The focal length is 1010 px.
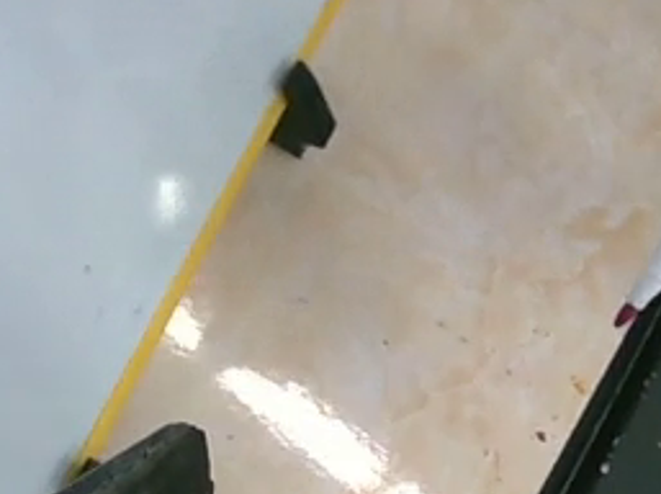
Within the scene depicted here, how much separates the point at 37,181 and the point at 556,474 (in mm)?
239

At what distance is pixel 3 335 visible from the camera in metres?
0.274

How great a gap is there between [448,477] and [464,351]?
51 mm

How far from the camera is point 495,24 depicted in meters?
0.446

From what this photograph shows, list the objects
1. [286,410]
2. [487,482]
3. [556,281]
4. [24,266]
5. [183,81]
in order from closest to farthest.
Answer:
[24,266]
[183,81]
[286,410]
[487,482]
[556,281]

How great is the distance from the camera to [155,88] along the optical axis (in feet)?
1.019

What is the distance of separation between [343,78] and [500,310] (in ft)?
0.369

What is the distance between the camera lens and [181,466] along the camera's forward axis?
0.135 meters

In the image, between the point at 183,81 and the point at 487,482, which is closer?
the point at 183,81

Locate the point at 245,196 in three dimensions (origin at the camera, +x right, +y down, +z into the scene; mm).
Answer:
(-30, -18, 373)

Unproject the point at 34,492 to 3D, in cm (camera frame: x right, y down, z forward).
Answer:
(-8.2, 6.9, 28.5)

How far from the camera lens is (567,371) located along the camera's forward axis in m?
0.417

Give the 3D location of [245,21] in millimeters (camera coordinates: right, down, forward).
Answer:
(-27, -73, 340)

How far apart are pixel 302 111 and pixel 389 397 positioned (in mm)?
110

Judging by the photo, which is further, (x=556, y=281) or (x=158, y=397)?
(x=556, y=281)

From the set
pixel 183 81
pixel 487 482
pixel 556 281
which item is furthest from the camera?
pixel 556 281

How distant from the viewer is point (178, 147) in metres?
0.319

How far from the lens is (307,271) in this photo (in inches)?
14.79

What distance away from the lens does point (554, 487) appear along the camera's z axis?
0.402 meters

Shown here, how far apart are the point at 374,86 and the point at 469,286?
8.9 cm

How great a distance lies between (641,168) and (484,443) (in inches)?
6.36

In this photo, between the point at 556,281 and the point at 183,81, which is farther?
the point at 556,281

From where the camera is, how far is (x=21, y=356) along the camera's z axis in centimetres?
27.9
